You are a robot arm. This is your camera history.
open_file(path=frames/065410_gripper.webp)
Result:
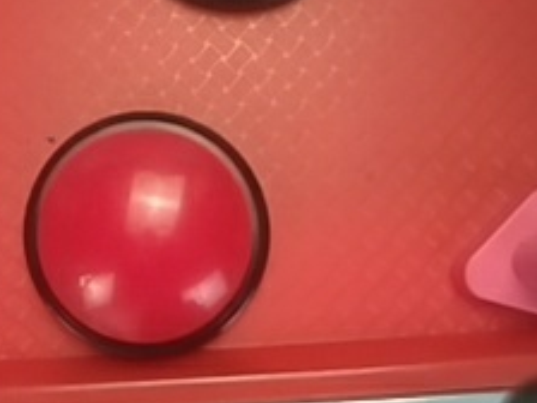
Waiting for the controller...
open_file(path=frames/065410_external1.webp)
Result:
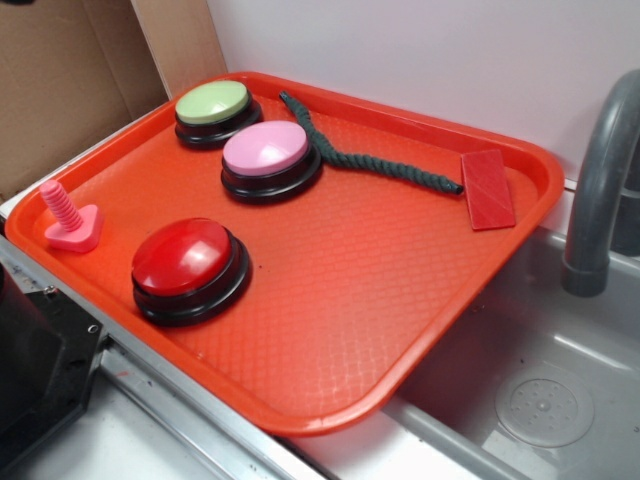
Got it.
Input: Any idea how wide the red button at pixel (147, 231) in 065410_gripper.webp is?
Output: 0.080 m
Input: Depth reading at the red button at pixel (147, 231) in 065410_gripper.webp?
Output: 0.253 m
